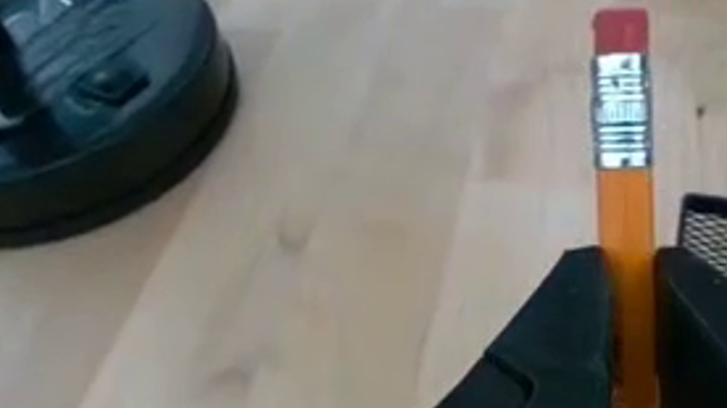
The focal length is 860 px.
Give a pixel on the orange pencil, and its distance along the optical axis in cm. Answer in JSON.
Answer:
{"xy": [617, 264], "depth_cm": 9.8}

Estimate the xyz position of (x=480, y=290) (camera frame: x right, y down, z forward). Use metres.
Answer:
(0.037, 0.027, 0.265)

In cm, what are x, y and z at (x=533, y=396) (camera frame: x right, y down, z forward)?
(1.3, 1.5, 6.7)

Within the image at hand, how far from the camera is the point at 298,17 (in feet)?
1.245

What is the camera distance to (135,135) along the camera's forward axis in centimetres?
30.5

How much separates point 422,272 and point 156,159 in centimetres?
10.3

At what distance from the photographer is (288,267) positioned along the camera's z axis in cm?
28.7

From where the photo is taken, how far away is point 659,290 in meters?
0.094

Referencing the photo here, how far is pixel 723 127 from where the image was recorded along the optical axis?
11.36 inches

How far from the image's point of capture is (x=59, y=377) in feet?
0.907

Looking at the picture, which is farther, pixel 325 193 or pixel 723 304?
pixel 325 193

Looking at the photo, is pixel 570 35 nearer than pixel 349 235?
No

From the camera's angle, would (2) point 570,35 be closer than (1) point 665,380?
No

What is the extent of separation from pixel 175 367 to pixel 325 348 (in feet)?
0.144

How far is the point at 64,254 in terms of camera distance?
0.310 metres

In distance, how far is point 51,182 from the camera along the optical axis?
0.983 ft
